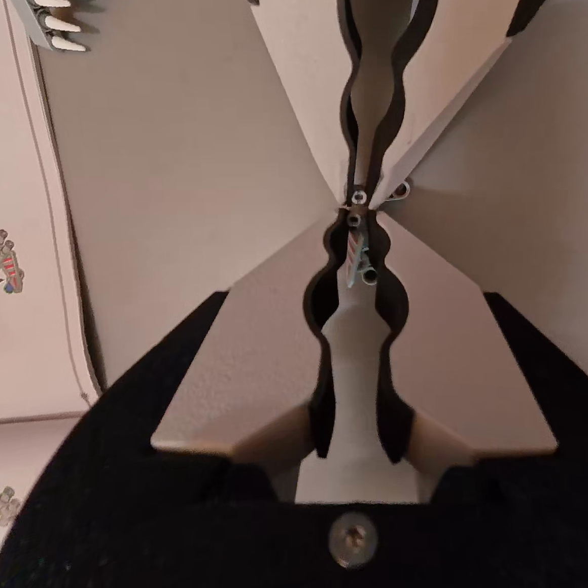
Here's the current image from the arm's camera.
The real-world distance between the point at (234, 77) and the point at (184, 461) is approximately 5.7 in.
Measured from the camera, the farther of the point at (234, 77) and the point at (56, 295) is the point at (56, 295).
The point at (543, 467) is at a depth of 2.3 in.
